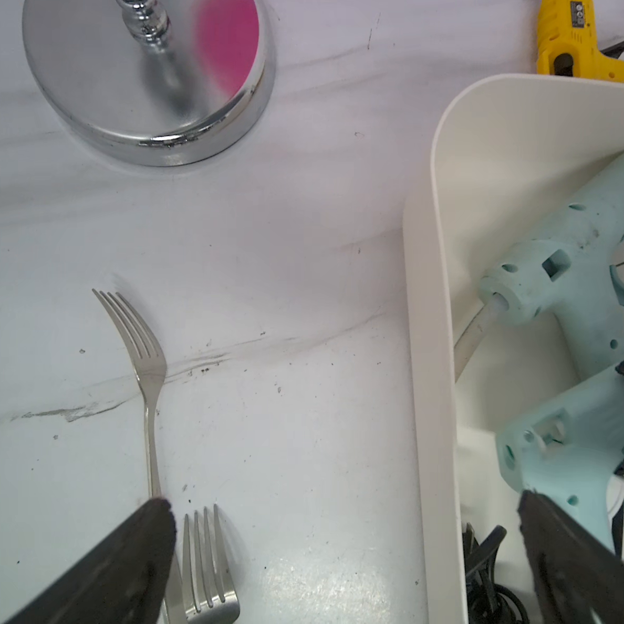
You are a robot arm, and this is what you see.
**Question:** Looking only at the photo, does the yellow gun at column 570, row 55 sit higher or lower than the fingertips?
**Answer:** Higher.

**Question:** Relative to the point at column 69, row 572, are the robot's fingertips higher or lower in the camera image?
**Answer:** Higher.

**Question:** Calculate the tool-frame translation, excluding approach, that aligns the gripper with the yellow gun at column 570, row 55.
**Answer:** 6.7 inches right and 5.0 inches up.

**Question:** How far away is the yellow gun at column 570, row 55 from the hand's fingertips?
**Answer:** 12.6 inches.

